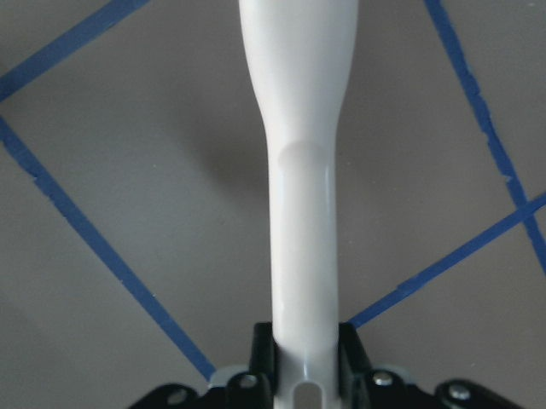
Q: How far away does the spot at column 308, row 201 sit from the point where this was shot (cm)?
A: 13 centimeters
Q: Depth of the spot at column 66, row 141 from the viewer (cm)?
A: 21 centimeters
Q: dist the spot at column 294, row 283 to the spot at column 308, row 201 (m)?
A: 0.03 meters
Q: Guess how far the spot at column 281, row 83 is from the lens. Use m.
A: 0.13 meters
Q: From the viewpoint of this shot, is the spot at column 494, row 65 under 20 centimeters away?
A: Nope
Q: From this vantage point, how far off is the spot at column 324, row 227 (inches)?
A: 5 inches
